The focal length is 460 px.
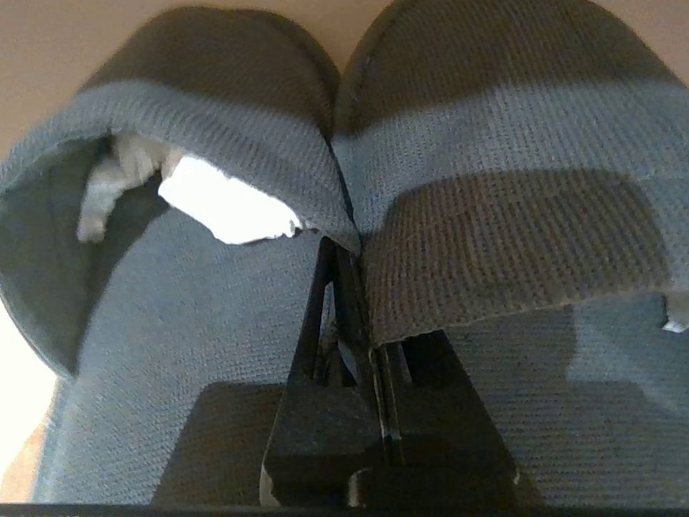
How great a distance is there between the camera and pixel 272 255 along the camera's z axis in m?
0.125

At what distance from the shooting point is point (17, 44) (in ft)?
0.656

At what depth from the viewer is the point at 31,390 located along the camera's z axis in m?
0.242

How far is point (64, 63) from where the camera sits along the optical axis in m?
0.200

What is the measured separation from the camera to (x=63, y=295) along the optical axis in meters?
0.129

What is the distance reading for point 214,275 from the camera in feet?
0.410

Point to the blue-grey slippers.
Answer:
(205, 317)

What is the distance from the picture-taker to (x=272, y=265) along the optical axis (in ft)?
0.405

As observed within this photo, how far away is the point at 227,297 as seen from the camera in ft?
0.393
